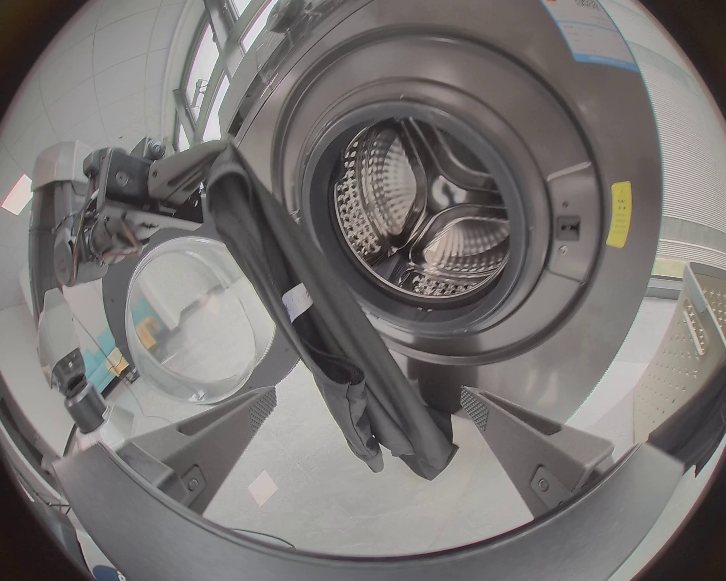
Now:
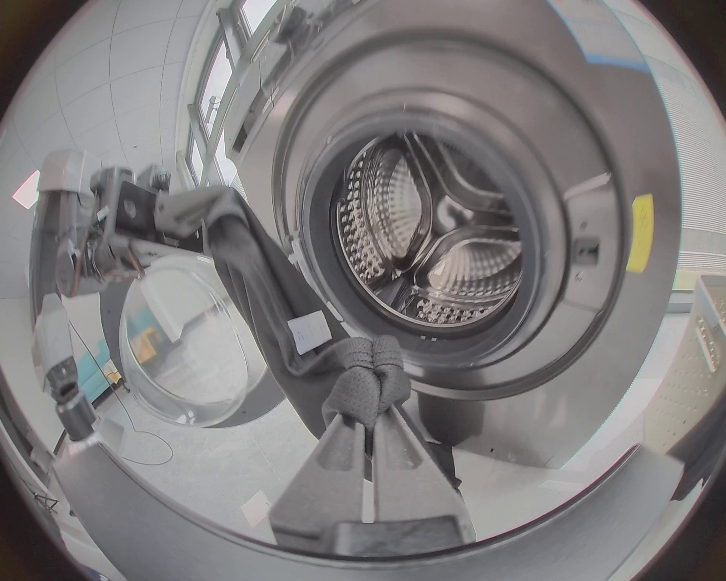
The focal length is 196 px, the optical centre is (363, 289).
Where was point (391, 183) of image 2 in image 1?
[386, 163]
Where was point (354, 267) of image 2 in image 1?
[351, 244]
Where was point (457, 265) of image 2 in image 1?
[451, 242]
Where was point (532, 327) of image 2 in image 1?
[519, 295]
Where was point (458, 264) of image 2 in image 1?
[452, 241]
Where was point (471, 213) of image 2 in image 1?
[464, 192]
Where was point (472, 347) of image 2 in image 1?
[465, 315]
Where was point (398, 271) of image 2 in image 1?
[394, 248]
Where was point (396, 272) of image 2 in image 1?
[392, 249]
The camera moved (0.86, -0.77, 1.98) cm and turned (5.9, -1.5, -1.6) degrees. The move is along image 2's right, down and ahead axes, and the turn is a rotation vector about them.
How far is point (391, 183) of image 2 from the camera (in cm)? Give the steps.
In image 1: (386, 163)
Lens distortion: too large to triangulate
Depth ≈ 46.4 cm
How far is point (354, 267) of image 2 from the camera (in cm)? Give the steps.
In image 1: (351, 244)
Lens distortion: small
Without the rotation = (351, 244) rotated by (-5.9, 1.5, 1.6) degrees = (357, 265)
Parallax in x = 357 − 354 = 3 px, too small to triangulate
Depth ≈ 40.1 cm
